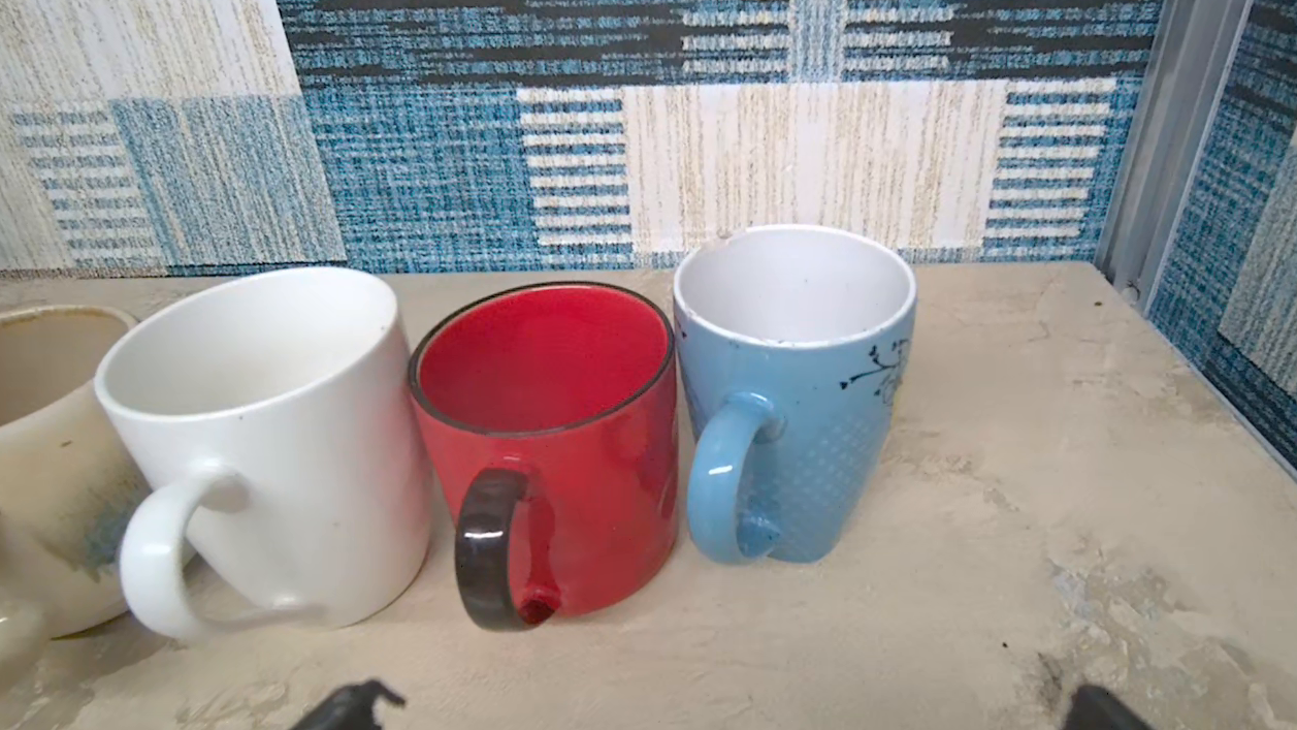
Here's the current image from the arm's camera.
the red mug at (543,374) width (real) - 7.4 cm
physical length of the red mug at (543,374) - 11.5 cm
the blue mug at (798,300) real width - 6.8 cm
